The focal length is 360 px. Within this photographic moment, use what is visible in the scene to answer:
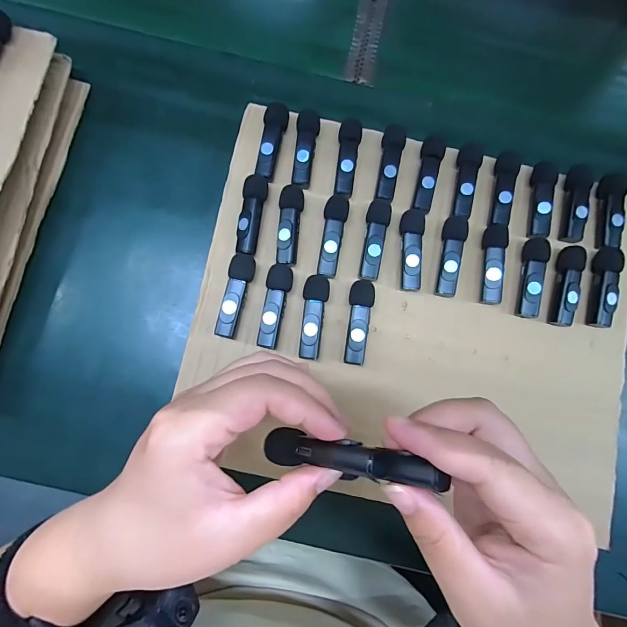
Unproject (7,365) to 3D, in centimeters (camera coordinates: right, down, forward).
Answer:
(-25.4, 4.4, 30.2)

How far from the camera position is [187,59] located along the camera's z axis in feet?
1.14

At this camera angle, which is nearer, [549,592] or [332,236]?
[549,592]

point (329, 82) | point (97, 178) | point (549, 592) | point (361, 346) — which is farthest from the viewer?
point (329, 82)

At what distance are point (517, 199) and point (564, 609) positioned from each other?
0.936 feet

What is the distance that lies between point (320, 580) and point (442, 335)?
233 millimetres

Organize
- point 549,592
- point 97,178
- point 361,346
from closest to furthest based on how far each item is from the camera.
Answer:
point 549,592 < point 361,346 < point 97,178

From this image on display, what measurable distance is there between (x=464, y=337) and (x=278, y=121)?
0.23 meters

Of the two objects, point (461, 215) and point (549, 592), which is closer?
point (549, 592)

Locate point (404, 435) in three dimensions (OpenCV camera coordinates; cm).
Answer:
(3.7, 5.0, 14.9)

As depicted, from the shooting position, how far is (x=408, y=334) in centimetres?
29.2

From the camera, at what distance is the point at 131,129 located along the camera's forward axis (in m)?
0.33

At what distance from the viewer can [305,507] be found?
162mm

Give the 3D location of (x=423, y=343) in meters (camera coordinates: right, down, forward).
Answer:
(0.088, 0.024, 0.290)

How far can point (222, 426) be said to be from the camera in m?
0.15

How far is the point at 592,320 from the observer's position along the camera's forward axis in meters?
0.29

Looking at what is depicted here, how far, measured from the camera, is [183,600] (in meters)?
0.22

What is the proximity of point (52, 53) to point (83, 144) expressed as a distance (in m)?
0.07

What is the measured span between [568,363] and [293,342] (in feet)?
0.73

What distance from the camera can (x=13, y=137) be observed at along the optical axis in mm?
274

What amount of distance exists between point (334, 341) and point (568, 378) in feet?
0.63

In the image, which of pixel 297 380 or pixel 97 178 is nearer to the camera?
pixel 297 380

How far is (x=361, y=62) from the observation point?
0.36m
